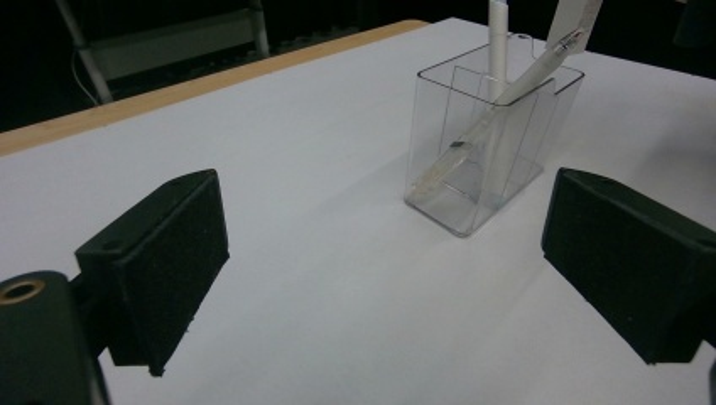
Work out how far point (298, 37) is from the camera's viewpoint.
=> It's 2.665 m away.
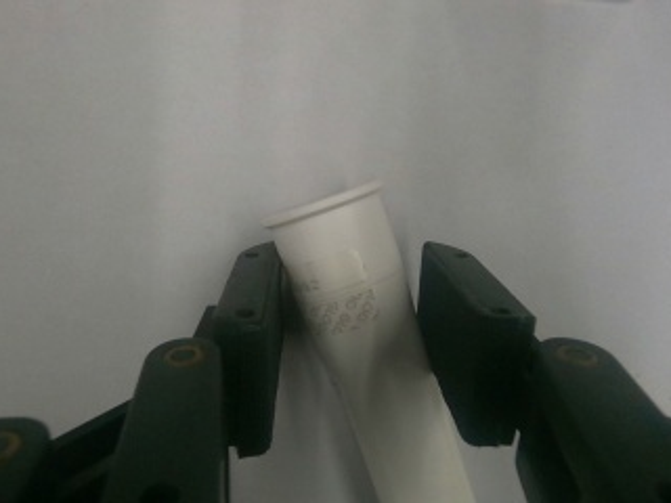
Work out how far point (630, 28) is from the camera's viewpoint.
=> It's 0.120 m away.
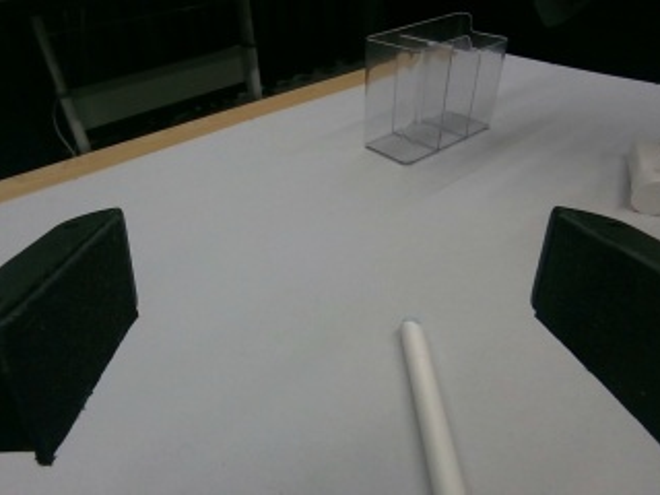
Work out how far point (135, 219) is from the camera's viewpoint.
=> It's 0.363 m away.
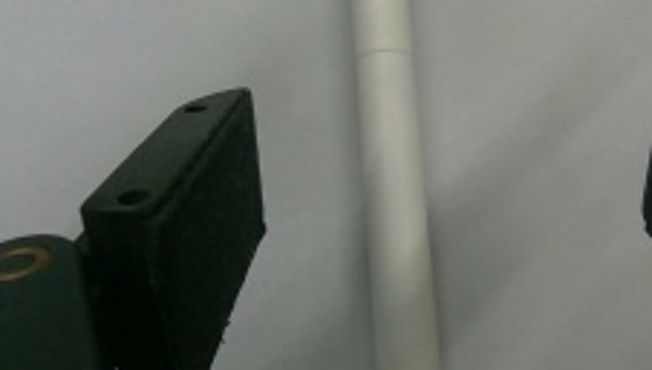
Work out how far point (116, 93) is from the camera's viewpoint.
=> It's 0.148 m away.
